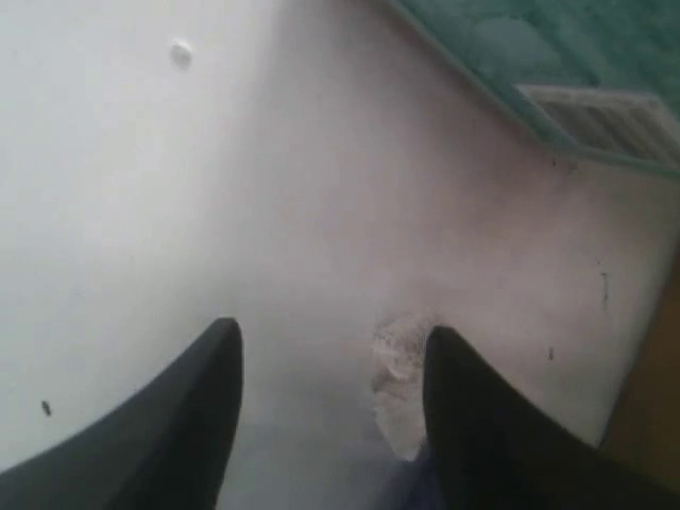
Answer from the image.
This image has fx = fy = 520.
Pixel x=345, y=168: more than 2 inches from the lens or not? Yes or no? yes
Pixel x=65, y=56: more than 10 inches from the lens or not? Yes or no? no
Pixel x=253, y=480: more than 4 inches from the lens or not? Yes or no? yes
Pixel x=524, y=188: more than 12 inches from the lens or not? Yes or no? no
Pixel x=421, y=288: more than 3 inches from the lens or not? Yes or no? yes
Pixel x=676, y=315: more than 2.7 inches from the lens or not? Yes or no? yes
